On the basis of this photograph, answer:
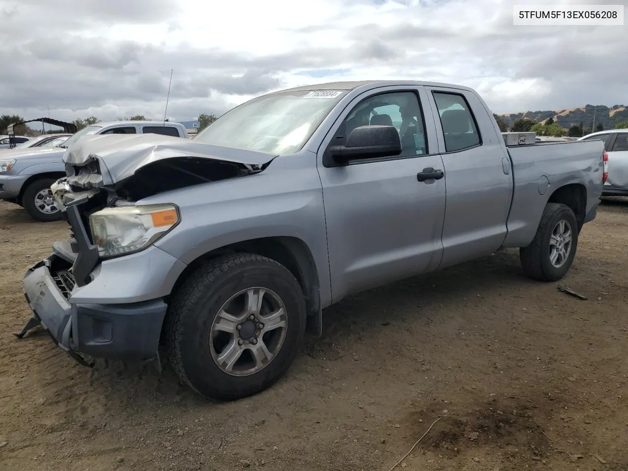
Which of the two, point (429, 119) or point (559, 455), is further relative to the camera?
point (429, 119)

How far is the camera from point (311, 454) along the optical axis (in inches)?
101

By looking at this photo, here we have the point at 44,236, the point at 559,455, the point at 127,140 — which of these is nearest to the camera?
the point at 559,455

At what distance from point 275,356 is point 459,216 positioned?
6.23ft

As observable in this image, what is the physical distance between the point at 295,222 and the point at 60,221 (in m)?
7.60

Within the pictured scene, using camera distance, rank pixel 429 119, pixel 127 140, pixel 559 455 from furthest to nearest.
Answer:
pixel 429 119, pixel 127 140, pixel 559 455

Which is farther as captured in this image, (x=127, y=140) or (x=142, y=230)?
(x=127, y=140)

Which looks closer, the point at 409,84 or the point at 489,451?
the point at 489,451

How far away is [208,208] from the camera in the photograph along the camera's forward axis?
9.07ft

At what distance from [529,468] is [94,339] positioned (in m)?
2.20

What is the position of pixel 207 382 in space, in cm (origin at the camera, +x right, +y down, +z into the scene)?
(-57, 79, 280)

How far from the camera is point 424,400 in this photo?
9.96 feet

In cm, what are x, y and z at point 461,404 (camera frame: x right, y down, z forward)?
(85, 97, 299)

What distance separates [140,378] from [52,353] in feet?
2.59

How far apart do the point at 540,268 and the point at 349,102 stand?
8.99 feet

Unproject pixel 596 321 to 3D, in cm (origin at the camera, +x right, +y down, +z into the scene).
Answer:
(231, 70, 426)

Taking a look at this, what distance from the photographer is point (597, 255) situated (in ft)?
20.7

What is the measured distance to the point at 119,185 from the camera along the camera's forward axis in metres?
2.69

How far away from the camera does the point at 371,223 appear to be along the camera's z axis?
11.3ft

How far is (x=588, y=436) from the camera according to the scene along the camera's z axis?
268cm

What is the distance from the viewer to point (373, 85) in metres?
3.75

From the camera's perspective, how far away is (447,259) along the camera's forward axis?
411 centimetres

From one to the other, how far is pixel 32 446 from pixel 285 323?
4.69ft
